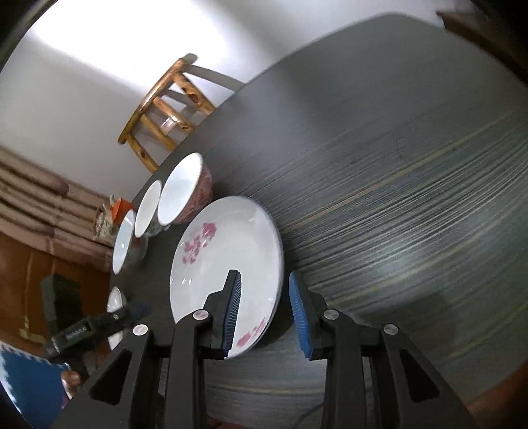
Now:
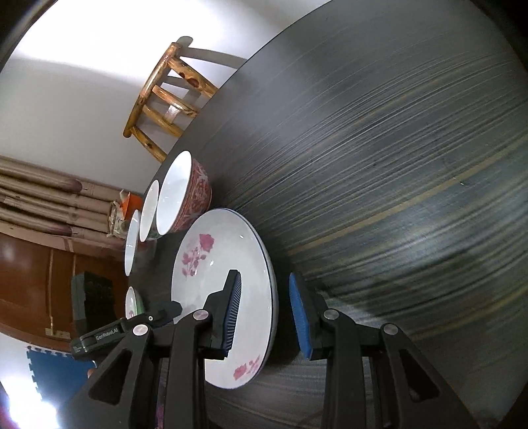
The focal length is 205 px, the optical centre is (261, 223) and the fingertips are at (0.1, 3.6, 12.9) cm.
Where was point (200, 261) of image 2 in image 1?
[201, 248]
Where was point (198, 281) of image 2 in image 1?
[198, 268]
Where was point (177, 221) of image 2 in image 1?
[184, 211]
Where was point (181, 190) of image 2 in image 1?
[189, 183]
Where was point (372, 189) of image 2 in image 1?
[350, 178]
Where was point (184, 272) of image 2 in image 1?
[185, 260]
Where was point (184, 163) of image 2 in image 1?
[192, 162]
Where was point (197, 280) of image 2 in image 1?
[197, 267]
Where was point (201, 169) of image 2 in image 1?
[207, 169]
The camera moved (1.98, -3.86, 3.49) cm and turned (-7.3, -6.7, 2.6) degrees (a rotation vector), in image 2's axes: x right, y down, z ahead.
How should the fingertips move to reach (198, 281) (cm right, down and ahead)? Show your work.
Same point in image 1: (198, 268)
Lens distortion: small
With the camera's turn undone = (198, 268) rotated by (7.3, 6.7, -2.6) degrees = (226, 242)
Parallax in y = 242 - 281 = -39 px
Pixels from centre = 242 - 223 = 19 px
Depth = (focal length · move down - pixels from centre · move ahead) / parallax = (205 · (-3.86) - 19 · 3.49) / (-39) = (-791.3 - 66.31) / (-39) = -857.61 / (-39) = 22.0 cm
Right of the camera ≈ -7.2 cm
Down from the camera ≈ 6.6 cm
Offset = (right, down, depth) - fingertips = (-7.2, 6.6, 22.0) - (0.1, 3.6, 12.9) = (-7.3, 3.0, 9.1) cm
Between the fingers? no
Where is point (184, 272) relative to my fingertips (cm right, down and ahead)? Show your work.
Same point in image 1: (185, 260)
Lens distortion: small
With the camera's turn undone = (185, 260) rotated by (7.3, 6.7, -2.6) degrees = (213, 235)
Parallax in y = 235 - 272 = -37 px
Pixels from centre = 235 - 223 = 12 px
Depth = (focal length · move down - pixels from centre · move ahead) / parallax = (205 · (-3.86) - 12 · 3.49) / (-37) = (-791.3 - 41.88) / (-37) = -833.18 / (-37) = 22.5 cm
Right of the camera ≈ -9.0 cm
Down from the camera ≈ 5.8 cm
Offset = (right, down, depth) - fingertips = (-9.0, 5.8, 22.5) - (0.1, 3.6, 12.9) = (-9.1, 2.2, 9.6) cm
Between the fingers? no
